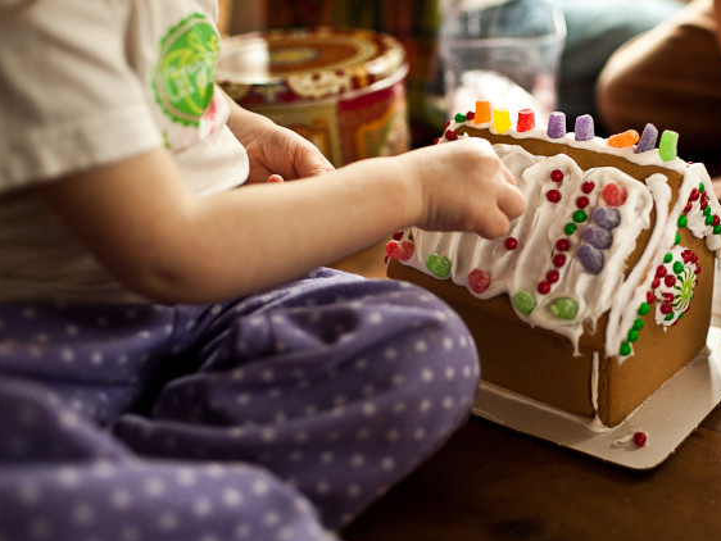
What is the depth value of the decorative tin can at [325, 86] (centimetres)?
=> It's about 117.7 centimetres away.
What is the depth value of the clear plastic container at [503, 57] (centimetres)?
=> It's about 147.7 centimetres away.
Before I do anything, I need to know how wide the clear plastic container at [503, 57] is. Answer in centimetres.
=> 12.1 centimetres wide.
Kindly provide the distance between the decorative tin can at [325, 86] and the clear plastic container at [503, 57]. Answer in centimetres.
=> Looks like 35.2 centimetres.
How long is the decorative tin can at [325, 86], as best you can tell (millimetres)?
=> Probably 182 millimetres.
